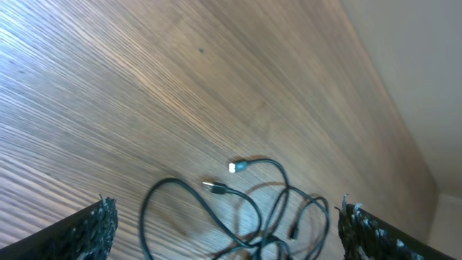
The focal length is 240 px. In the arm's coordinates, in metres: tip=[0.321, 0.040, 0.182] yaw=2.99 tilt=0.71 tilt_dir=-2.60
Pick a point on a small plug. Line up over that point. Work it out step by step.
Small plug: at (217, 188)
Where the gripper would land: (132, 156)
Error right in the picture ≈ 0.111 m
Error up in the picture ≈ -0.052 m
Picture right, in the arm's axes = (cos(yaw), sin(yaw)) = (cos(2.99), sin(2.99)) = (-0.989, 0.151)
Picture up, in the arm's axes = (-sin(yaw), cos(yaw)) = (-0.151, -0.989)
Move = error right × picture right + error up × picture up = 0.111 × (-0.989, 0.151) + (-0.052) × (-0.151, -0.989) = (-0.102, 0.068) m
New position = tip + move = (0.321, 0.040) + (-0.102, 0.068) = (0.219, 0.108) m
Length of the move = √((-0.102)² + 0.068²) = 0.123 m
Lined up already (within 0.02 m)? 0.123 ≥ 0.02, so no
